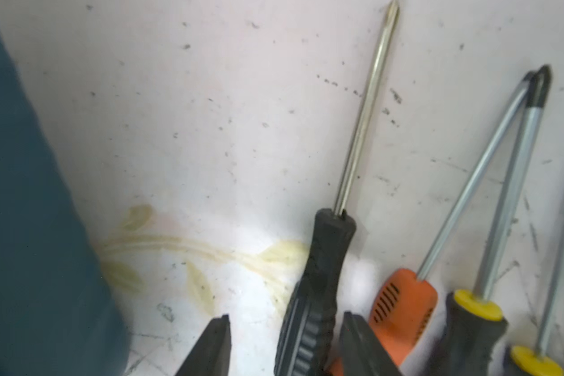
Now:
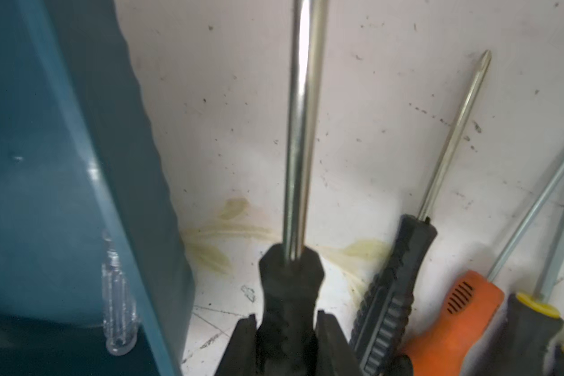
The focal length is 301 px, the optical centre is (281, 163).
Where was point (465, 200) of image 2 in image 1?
[390, 185]
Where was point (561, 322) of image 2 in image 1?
[504, 324]
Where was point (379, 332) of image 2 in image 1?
[299, 352]
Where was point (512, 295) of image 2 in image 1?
[450, 294]
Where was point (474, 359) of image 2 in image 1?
[416, 369]
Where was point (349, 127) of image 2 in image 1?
[253, 110]
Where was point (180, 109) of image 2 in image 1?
[68, 107]
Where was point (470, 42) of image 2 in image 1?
out of view
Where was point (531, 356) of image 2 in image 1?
[471, 367]
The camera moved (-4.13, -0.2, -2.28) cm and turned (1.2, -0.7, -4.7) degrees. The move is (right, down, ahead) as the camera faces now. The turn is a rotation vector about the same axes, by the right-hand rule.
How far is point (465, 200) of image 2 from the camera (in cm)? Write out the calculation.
In image 1: (390, 185)
Lens distortion: small
Without the rotation = (390, 185) rotated by (-1.2, 0.7, 4.7) degrees = (392, 201)
Parallax in x = 392 - 465 = -73 px
Pixels from centre = 392 - 281 = 111 px
Depth = (focal length * move right - pixels from centre * move ahead) / parallax = (301 * (-4.13) - 111 * (-2.28)) / (-73) = (-1243.13 - (-253.08)) / (-73) = -990.05 / (-73) = 13.6 cm
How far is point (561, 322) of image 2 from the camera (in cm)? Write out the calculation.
In image 1: (504, 324)
Lens distortion: small, but non-square pixels can throw off triangulation
Depth: about 11.8 cm
